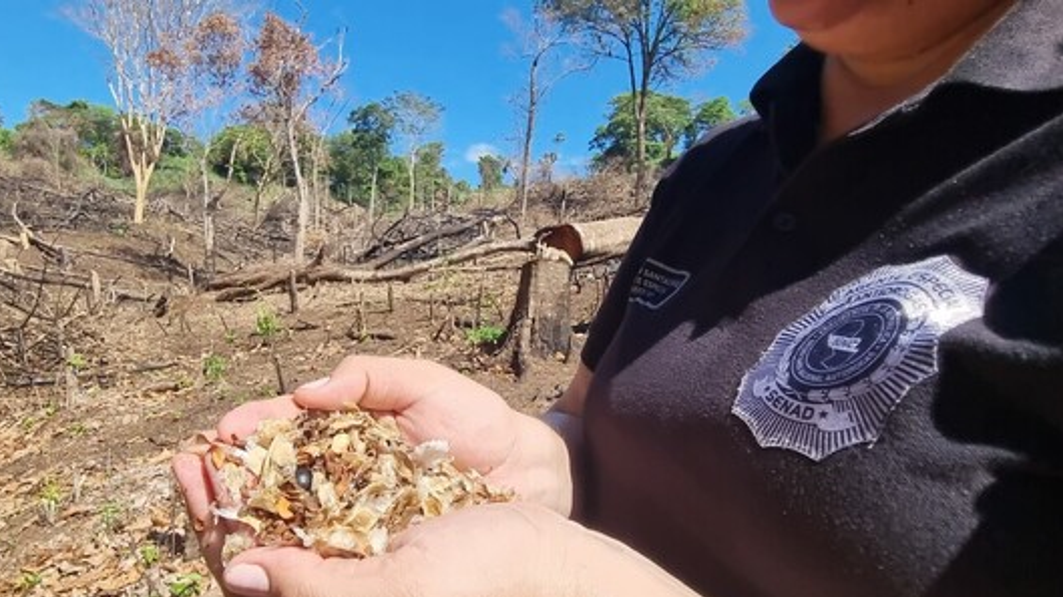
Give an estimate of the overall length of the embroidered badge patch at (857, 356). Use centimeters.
Along its longest axis, the embroidered badge patch at (857, 356) measures 9.0 cm.
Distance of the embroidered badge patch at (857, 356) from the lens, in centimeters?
From where the picture was taken, the embroidered badge patch at (857, 356) is about 32.2 cm away.
